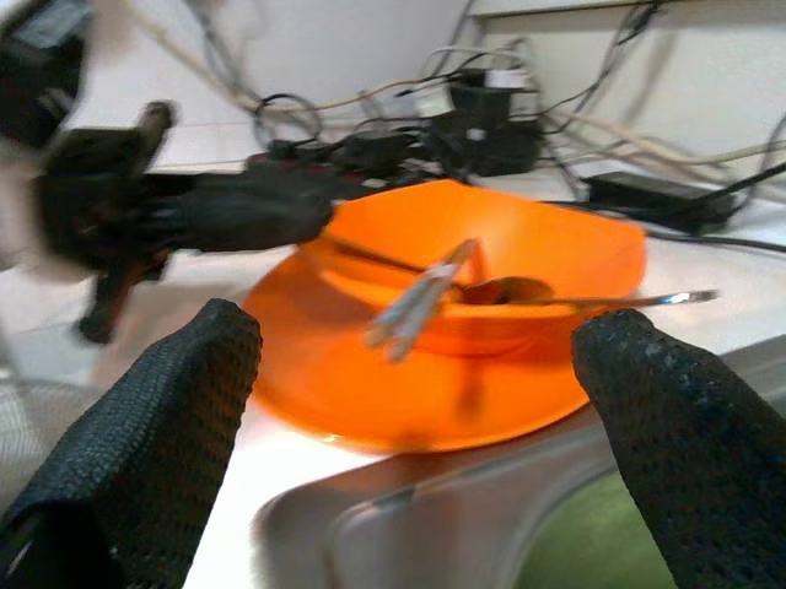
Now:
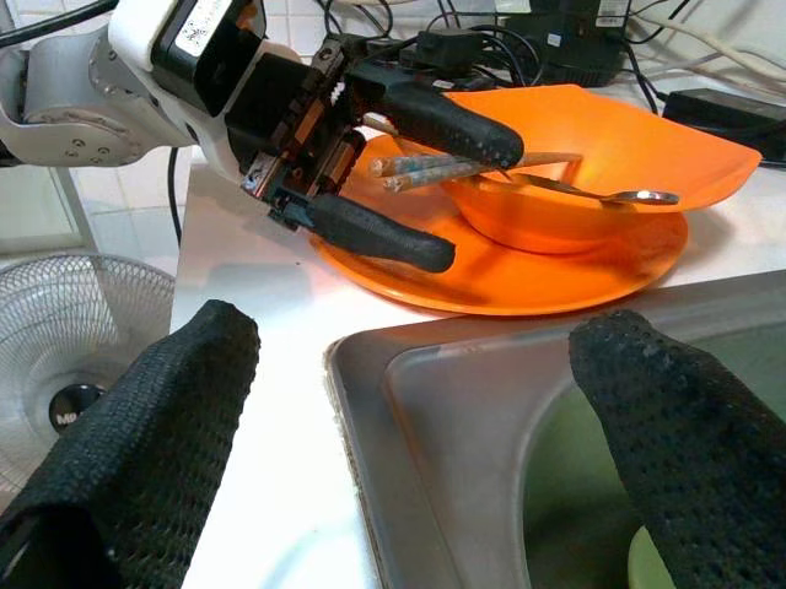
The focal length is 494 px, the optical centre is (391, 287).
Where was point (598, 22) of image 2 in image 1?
[511, 117]
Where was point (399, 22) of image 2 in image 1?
[331, 124]
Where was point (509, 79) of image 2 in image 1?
[438, 171]
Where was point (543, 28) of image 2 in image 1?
[463, 126]
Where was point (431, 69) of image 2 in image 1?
[362, 169]
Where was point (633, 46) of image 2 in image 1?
[547, 136]
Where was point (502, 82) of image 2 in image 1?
[431, 175]
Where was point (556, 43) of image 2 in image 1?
[477, 138]
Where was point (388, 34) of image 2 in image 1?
[317, 138]
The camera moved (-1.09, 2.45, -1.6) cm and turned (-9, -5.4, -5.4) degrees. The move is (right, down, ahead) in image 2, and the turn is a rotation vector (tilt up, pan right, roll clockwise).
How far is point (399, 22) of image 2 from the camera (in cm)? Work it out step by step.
In image 1: (331, 124)
Lens distortion: small
Without the rotation = (331, 124) rotated by (9, 5.4, 5.4) degrees = (396, 31)
Shift in y = 31 - 22 = 9 px, too small to triangulate
Estimated depth ≈ 72.8 cm
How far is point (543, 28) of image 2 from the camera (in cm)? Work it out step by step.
In image 1: (463, 126)
Lens distortion: small
Without the rotation = (463, 126) rotated by (9, 5.4, 5.4) degrees = (538, 41)
Shift in y = 41 - 28 = 13 px
Pixels from centre = 41 - 287 = -246 px
Depth = (focal length × move down - pixels from centre × move ahead) / shift = (494 × 2.45 - (-246) × (-1.6)) / 13 = (1210.3 - 393.6) / 13 = 816.7 / 13 = 62.8 cm
